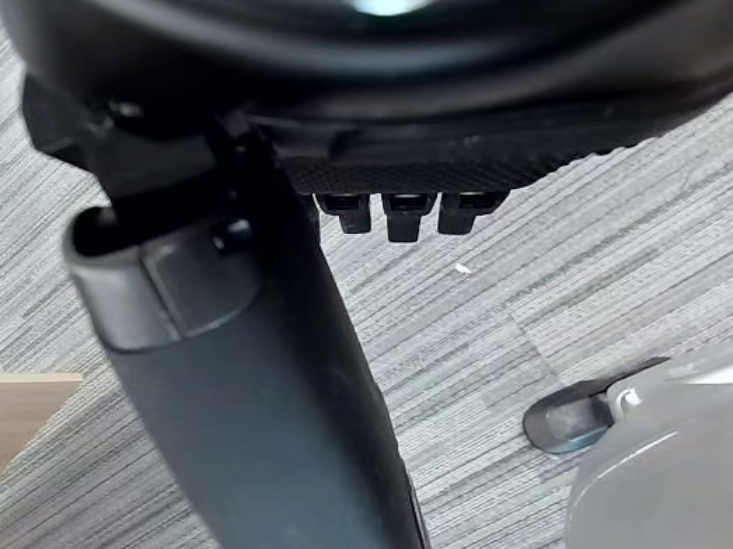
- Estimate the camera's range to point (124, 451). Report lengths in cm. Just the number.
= 72.3
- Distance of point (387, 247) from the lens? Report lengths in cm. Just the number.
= 64.3
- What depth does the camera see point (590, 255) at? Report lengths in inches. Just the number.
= 22.3
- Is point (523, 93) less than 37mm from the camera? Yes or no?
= no
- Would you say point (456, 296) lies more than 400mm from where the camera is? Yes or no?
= yes
